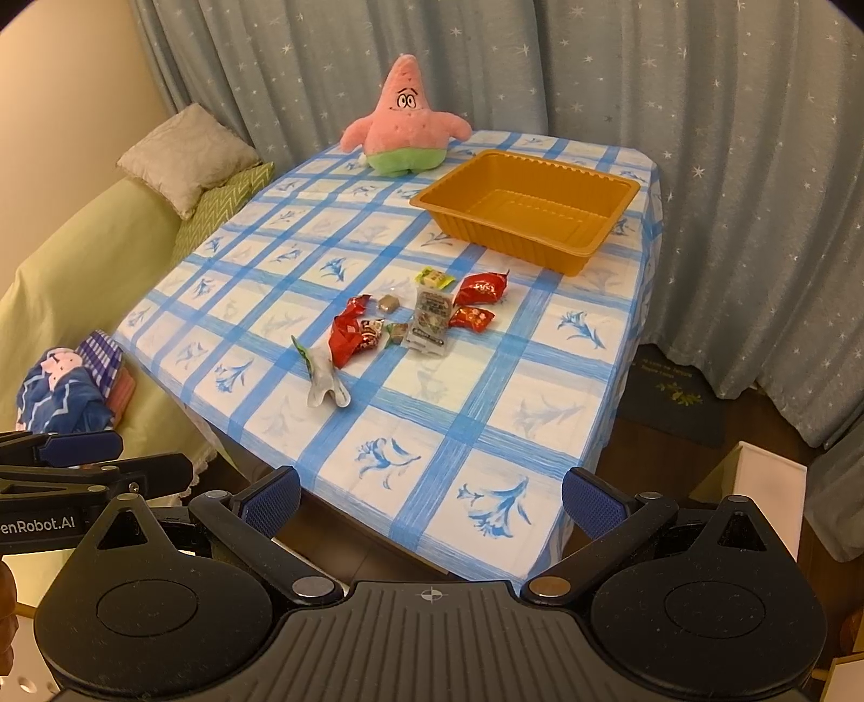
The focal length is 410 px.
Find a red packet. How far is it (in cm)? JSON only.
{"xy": [481, 288], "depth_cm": 45.1}
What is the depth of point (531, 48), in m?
0.658
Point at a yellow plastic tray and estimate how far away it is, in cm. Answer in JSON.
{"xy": [547, 213], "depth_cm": 57.6}
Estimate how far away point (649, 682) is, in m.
0.034
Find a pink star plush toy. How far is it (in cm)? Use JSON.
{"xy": [403, 137], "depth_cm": 65.5}
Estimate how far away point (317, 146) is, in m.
1.200
